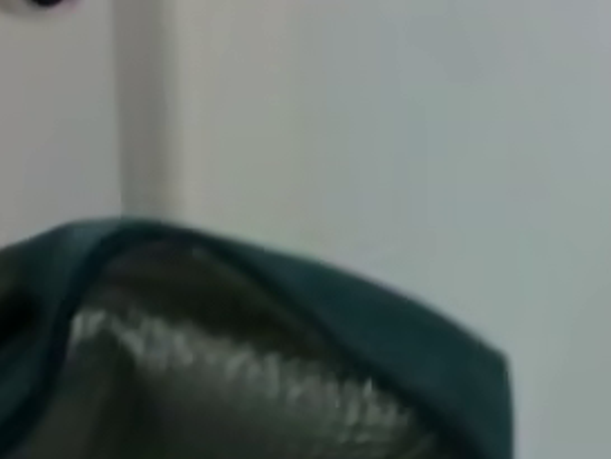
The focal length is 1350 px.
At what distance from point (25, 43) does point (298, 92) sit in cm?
50.1

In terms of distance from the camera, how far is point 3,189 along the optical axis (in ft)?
4.444

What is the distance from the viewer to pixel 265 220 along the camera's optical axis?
3.207ft

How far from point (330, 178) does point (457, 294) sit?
0.546ft

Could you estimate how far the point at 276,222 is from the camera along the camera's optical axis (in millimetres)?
956

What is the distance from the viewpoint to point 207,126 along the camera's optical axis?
1.078 meters

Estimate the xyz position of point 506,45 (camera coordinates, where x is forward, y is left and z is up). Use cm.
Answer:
(68.4, -10.1, 9.2)

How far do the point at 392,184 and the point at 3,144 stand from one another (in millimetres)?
647

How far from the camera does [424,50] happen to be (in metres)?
0.759

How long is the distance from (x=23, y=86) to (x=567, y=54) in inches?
31.71

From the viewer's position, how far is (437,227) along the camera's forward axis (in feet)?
2.476

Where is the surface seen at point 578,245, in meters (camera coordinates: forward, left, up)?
(0.636, -0.129, -0.007)

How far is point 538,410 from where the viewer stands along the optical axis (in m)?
0.674

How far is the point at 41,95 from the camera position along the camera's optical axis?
1.343 m

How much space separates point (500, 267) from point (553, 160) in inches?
2.86

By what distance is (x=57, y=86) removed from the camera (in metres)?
1.342

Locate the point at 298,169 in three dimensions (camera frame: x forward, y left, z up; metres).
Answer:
(0.921, 0.004, 0.040)
